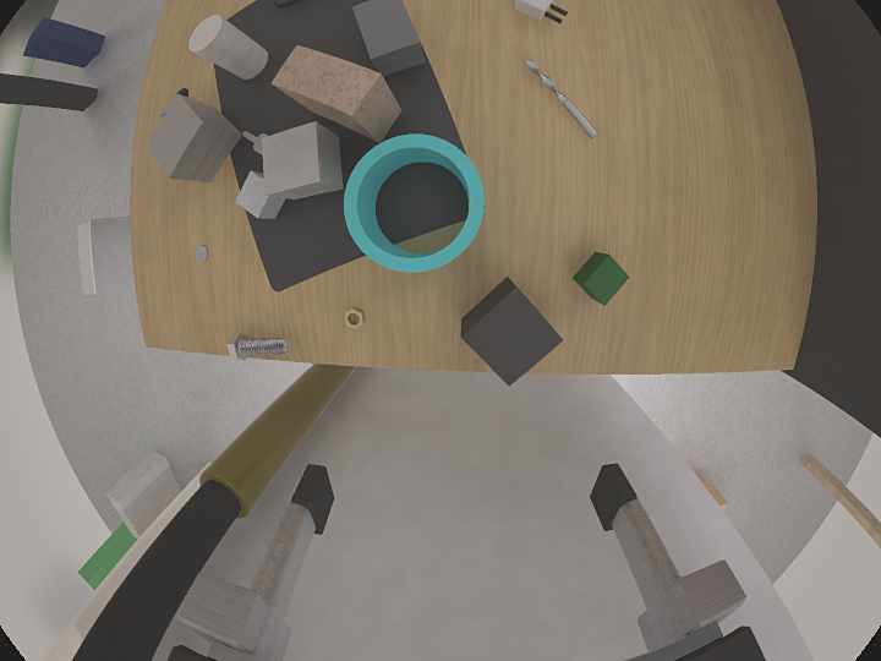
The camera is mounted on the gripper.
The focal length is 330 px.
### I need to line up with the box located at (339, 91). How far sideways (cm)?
left: 7.5 cm

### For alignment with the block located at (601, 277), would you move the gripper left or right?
right

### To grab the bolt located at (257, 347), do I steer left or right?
left

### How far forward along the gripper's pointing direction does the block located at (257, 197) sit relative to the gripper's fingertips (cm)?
16.3 cm

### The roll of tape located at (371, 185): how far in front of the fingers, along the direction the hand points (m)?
0.162 m

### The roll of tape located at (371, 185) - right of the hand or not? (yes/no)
no

